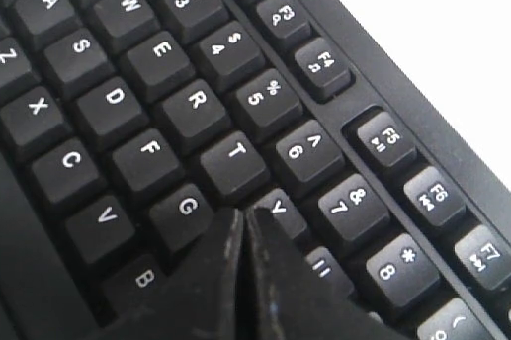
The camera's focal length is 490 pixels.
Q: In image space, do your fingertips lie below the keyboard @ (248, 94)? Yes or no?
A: Yes
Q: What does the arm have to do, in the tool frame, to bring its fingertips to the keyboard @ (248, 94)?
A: 0.2 cm right, then 3.6 cm up, then 3.2 cm forward
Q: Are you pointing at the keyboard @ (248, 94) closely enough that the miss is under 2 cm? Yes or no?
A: No
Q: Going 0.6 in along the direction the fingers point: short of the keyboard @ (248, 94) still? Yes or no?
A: Yes
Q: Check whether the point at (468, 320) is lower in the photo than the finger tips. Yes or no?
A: Yes
